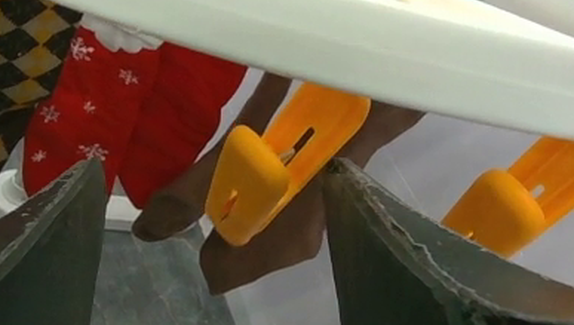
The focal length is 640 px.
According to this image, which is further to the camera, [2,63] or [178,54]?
[178,54]

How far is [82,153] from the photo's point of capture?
0.492 meters

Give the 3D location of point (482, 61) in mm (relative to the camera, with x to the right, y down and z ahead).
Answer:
(31, -16, 104)

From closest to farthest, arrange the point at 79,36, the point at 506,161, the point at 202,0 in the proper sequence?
the point at 202,0
the point at 79,36
the point at 506,161

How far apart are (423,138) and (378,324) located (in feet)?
1.482

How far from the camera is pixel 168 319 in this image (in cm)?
62.1

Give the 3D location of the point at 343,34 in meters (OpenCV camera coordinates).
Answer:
(0.009, -0.020, 0.101)

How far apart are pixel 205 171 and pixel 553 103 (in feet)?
1.311

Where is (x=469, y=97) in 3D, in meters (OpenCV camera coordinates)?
(0.029, -0.011, 0.106)

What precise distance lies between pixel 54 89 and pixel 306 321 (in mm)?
324

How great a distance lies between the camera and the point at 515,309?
6.9cm

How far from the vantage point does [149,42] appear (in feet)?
1.399

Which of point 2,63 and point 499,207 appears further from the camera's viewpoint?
point 2,63

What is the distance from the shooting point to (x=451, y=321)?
7.3 centimetres

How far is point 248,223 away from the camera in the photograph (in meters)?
0.145

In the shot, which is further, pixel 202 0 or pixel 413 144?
pixel 413 144

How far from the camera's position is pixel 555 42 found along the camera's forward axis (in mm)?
106

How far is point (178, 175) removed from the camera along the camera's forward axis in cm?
52.6

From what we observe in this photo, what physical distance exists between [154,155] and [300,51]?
0.429 m

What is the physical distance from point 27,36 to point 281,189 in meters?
0.313

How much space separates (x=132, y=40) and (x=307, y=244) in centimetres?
19.4

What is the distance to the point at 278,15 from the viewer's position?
10.1cm

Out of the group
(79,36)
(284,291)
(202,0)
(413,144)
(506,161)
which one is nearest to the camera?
(202,0)
